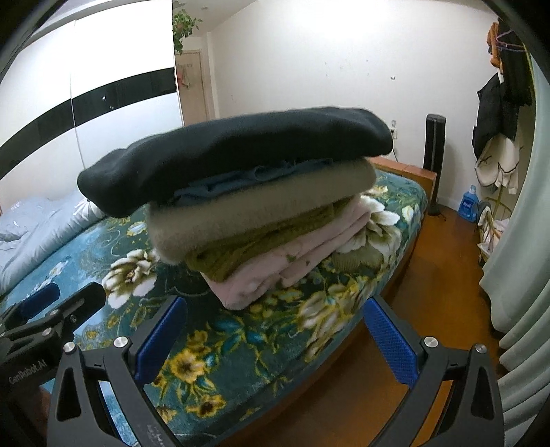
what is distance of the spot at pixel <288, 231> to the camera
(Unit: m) It's 0.270 meters away.
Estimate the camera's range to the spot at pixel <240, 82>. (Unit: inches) I'd estimate 92.1 inches.
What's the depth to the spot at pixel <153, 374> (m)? Close to 0.062 meters.
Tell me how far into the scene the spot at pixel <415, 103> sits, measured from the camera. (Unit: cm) I'd estimate 110.7 centimeters.
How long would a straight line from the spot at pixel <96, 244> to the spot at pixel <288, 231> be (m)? It comes to 0.543 meters.
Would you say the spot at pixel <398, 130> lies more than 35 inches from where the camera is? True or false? True.
